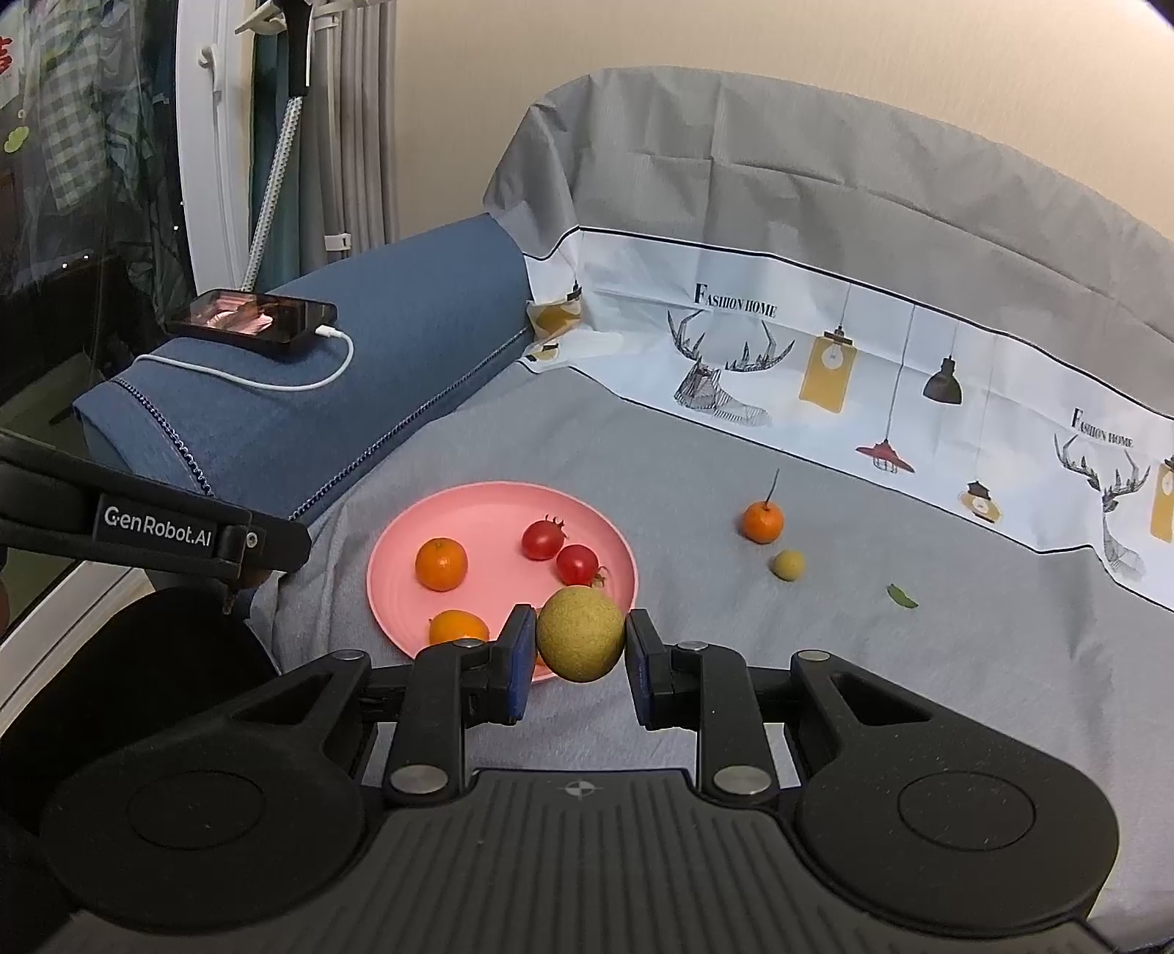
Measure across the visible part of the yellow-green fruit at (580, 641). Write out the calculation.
True span ~ 2.6 cm
Endpoints: (580, 585), (580, 682)
Span in pixels = 682 - 585 = 97 px
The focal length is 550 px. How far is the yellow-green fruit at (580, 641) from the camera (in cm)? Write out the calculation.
Distance from the camera = focal length * true span / span in pixels = 550 * 2.6 / 97 = 14.7 cm
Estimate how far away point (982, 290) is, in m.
0.575
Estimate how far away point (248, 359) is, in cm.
36.5
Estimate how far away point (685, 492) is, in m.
0.535
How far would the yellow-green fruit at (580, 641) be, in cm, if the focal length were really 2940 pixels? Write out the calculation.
Distance from the camera = focal length * true span / span in pixels = 2940 * 2.6 / 97 = 78.8 cm
